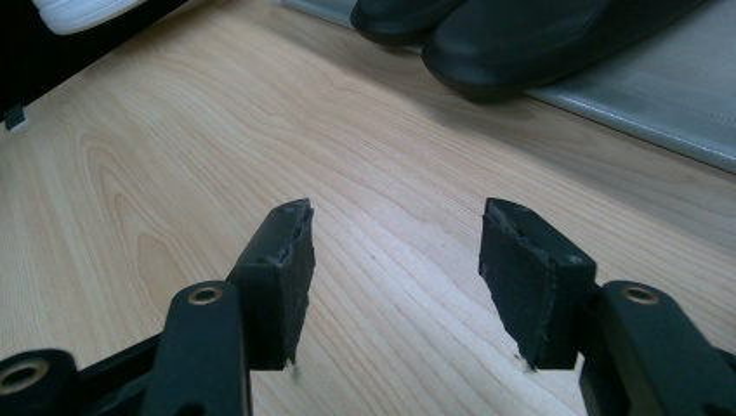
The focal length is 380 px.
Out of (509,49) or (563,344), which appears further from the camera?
(509,49)

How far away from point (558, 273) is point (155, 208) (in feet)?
0.90

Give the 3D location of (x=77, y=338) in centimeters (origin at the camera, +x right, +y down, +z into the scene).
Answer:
(-17.3, 7.8, 22.3)

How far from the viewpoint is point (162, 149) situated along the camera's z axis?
309mm

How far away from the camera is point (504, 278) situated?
88 millimetres

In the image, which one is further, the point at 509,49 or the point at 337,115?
the point at 337,115

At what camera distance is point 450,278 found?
0.600 ft

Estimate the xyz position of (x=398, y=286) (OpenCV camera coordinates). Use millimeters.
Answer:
(16, 39, 188)

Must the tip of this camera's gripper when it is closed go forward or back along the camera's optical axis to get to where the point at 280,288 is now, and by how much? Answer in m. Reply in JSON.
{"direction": "back", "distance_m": 0.041}

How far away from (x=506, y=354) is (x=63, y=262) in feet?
0.96

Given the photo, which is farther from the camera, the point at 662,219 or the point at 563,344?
the point at 662,219

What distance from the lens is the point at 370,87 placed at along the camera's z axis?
0.28m

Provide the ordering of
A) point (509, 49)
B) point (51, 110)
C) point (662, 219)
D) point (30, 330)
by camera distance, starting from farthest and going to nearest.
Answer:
point (51, 110)
point (30, 330)
point (509, 49)
point (662, 219)

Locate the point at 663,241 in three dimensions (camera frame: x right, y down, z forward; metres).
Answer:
(0.132, 0.015, 0.166)

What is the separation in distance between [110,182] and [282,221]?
0.28 m

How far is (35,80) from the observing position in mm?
452

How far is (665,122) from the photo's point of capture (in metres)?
0.19

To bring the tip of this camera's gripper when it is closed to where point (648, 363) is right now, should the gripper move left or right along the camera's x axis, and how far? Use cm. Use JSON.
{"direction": "right", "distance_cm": 3.0}

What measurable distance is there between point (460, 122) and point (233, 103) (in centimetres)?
19.4

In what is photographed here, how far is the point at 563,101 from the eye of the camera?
0.22 meters

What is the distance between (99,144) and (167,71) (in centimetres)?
10.1

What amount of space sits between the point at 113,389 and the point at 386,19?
10.46 inches

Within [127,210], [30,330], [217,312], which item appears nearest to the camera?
[217,312]

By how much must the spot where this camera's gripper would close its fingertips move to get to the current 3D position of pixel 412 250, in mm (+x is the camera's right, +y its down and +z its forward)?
(15, 16, 85)

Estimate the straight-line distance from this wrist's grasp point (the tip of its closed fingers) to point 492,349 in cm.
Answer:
8.5

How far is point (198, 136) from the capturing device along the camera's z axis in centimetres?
30.6

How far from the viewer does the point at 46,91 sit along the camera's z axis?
45.9cm
